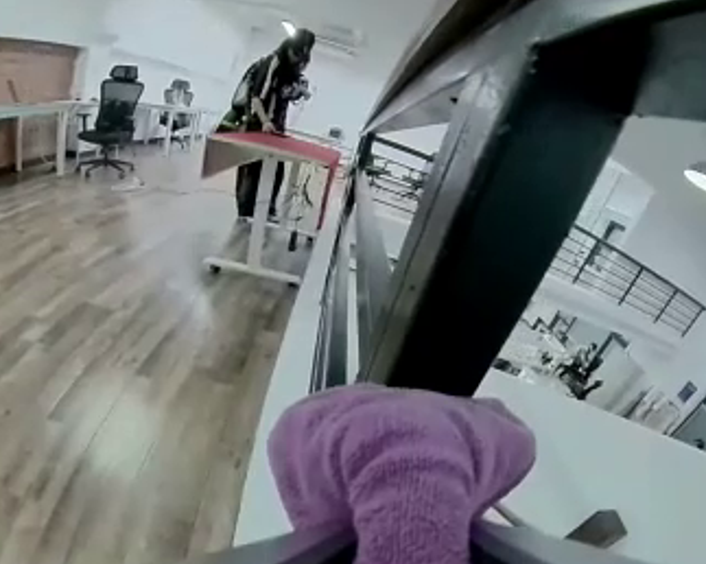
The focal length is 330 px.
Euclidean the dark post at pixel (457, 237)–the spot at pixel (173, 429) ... 1.14 meters
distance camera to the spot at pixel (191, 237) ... 2.39 meters
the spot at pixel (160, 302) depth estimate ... 1.57 meters
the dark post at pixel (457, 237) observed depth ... 0.10 meters
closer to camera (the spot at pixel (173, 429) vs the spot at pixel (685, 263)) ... The spot at pixel (173, 429)
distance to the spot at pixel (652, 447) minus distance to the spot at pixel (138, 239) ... -1.19 meters
